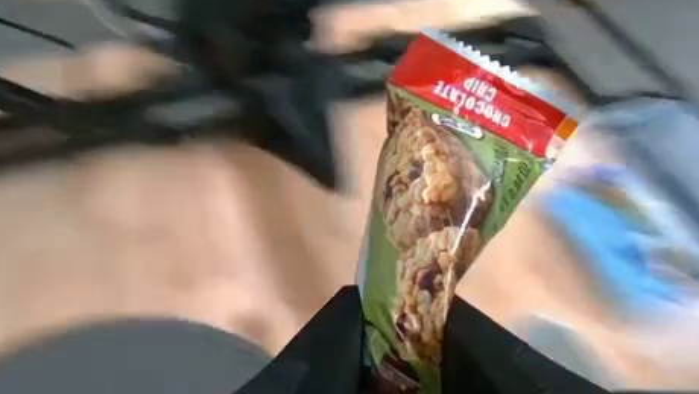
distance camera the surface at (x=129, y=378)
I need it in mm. Close to 347 millimetres.
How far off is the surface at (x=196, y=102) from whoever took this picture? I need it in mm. 527 millimetres or so.
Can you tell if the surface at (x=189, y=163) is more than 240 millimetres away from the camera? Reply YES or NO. YES
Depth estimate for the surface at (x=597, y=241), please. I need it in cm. The camera is 42.5 centimetres from the surface at (x=597, y=241).
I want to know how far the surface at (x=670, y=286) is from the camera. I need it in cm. Looks like 39.5 centimetres.
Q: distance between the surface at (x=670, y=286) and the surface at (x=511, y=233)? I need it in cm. About 12.9 centimetres, straight-line.
